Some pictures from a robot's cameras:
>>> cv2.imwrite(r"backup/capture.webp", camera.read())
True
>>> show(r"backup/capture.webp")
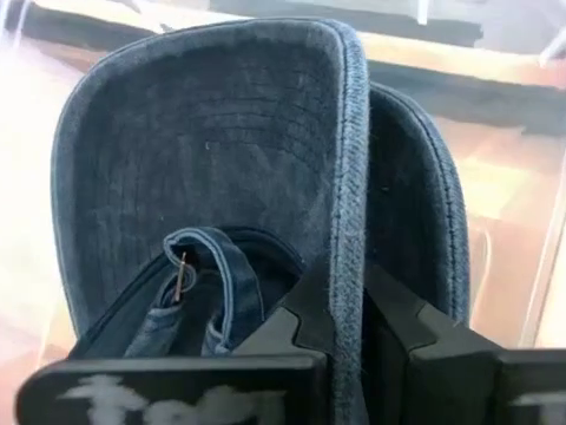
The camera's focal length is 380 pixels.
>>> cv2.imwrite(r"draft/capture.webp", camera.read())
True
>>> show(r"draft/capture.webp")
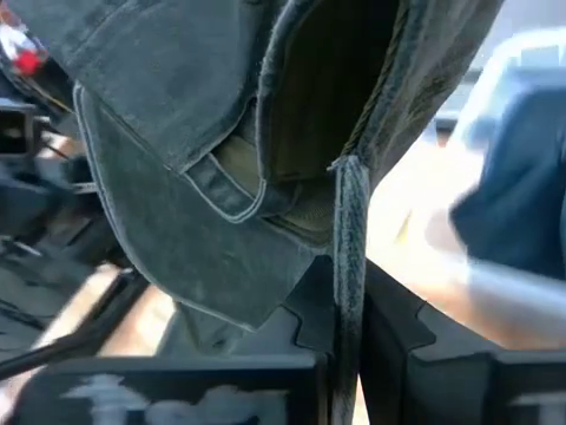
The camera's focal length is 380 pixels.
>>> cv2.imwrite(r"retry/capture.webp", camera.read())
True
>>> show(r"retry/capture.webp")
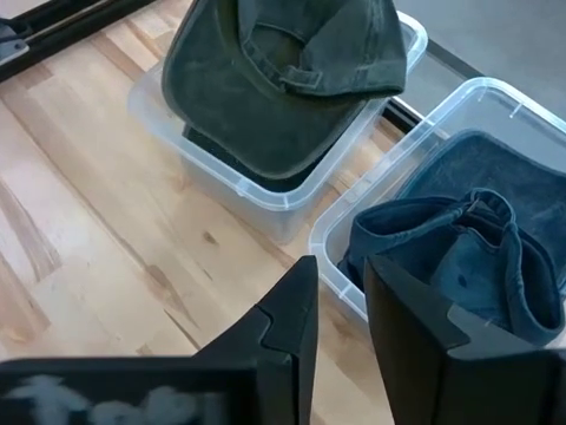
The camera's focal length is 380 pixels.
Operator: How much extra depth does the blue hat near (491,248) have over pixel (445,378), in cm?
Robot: 24
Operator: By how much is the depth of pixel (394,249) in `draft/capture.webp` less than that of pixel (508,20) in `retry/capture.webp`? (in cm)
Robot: 122
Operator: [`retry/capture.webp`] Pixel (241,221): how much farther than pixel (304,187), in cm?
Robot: 14
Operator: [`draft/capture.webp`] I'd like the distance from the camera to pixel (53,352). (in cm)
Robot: 62
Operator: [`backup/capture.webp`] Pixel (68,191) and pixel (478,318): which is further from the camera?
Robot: pixel (478,318)
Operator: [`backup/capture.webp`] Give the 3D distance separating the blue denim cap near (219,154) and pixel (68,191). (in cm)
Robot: 6
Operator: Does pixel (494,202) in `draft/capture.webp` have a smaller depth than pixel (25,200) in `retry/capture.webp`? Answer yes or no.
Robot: Yes
